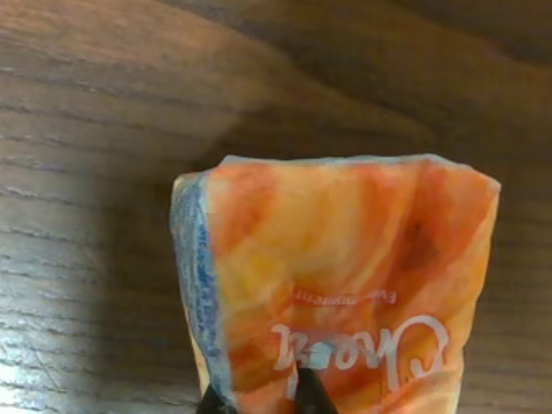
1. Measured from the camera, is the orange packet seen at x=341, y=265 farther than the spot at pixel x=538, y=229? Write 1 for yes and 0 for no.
0
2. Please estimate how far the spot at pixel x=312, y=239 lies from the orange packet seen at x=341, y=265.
About 0.8 centimetres, straight-line.
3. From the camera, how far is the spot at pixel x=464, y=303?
Looks like 10.2 centimetres.
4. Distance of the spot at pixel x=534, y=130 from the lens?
Depth: 12.0 centimetres.
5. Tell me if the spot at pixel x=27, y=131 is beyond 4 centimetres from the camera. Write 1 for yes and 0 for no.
1
